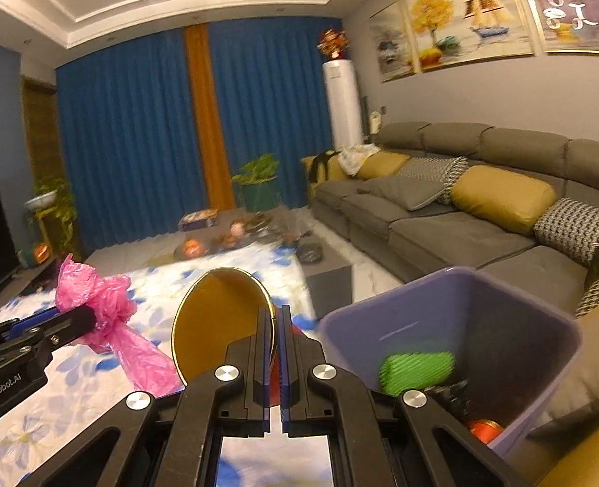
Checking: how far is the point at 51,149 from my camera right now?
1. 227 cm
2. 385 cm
1
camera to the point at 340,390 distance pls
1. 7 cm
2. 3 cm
1
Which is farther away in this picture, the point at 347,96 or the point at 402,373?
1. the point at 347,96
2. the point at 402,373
1
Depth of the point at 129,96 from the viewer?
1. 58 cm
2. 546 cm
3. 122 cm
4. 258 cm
4
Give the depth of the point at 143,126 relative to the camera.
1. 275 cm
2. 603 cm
1
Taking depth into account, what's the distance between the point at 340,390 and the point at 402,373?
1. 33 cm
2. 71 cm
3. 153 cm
1
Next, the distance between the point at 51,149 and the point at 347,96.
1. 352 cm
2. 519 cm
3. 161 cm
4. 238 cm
1
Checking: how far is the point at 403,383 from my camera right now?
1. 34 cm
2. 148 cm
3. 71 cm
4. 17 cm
1
